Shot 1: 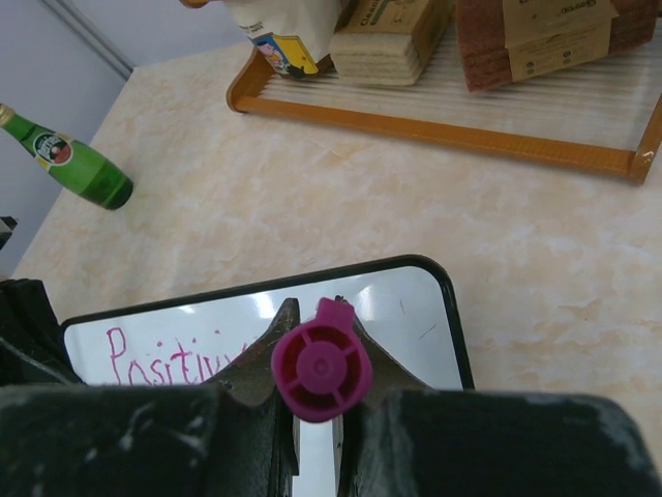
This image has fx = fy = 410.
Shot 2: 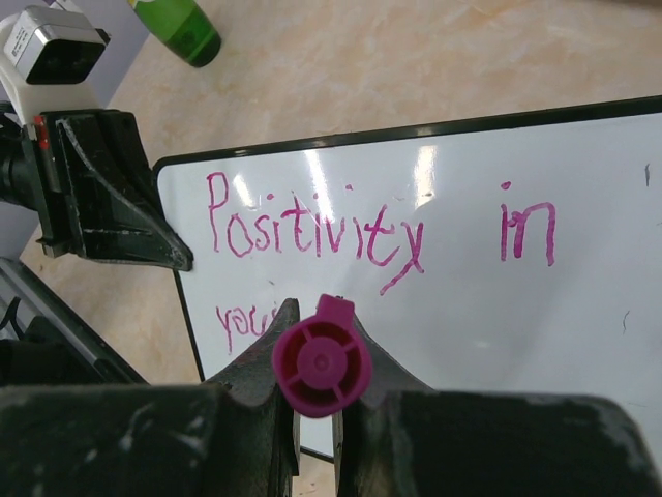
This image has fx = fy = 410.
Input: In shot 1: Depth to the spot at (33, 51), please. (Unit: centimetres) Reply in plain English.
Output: 71.3 centimetres from the camera.
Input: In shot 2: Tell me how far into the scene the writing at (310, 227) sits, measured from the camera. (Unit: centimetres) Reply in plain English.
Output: Maybe 22.1 centimetres.
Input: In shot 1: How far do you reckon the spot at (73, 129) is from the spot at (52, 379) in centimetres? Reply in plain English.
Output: It's about 64.6 centimetres.
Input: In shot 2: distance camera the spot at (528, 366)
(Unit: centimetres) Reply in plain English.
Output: I'd estimate 18.3 centimetres.
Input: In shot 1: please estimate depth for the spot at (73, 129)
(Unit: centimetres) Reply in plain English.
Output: Roughly 78.1 centimetres.
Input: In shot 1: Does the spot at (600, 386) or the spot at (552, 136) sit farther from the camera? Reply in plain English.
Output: The spot at (552, 136) sits farther back.
